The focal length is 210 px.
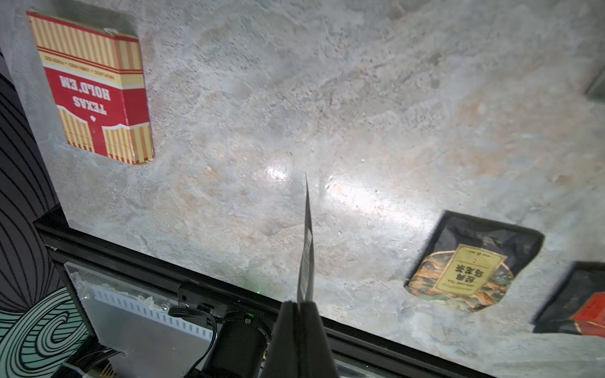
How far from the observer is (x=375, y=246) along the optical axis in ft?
0.653

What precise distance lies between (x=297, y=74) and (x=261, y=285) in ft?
0.701

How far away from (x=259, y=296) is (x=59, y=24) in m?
0.280

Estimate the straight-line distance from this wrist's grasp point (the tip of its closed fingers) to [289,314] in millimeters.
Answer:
12

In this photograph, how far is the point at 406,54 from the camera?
131 mm

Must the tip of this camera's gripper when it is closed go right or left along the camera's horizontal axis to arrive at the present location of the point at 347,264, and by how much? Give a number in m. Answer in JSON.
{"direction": "right", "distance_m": 0.049}

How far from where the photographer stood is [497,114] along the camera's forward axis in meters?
0.136

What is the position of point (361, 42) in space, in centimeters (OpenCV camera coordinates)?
(3.9, -8.8, 13.3)

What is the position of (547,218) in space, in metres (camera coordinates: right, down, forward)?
(0.186, 0.018, 0.158)

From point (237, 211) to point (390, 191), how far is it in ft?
0.467

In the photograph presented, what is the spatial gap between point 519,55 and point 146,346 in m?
0.572

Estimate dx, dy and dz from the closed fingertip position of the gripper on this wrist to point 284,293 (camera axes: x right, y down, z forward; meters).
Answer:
(-0.017, 0.062, 0.156)

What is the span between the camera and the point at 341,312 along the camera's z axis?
24.8 cm

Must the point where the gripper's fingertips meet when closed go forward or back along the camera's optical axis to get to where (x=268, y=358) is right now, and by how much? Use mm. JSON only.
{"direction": "back", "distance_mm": 32}

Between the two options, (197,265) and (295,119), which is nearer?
(295,119)

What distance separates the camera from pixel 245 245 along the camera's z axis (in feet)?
0.752

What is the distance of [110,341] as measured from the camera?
0.390 metres

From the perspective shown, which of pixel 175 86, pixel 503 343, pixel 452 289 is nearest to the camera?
pixel 175 86

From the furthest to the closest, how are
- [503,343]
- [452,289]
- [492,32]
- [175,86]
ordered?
1. [503,343]
2. [452,289]
3. [175,86]
4. [492,32]

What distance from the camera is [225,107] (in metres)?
0.167

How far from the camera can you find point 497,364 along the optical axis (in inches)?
9.42

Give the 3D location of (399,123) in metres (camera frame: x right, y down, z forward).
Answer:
(0.071, -0.046, 0.149)

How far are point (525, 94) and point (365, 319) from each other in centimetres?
23.6

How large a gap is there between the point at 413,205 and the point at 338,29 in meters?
0.132

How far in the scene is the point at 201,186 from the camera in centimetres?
20.6

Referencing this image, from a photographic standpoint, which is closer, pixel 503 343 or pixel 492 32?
pixel 492 32

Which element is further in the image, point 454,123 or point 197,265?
point 197,265
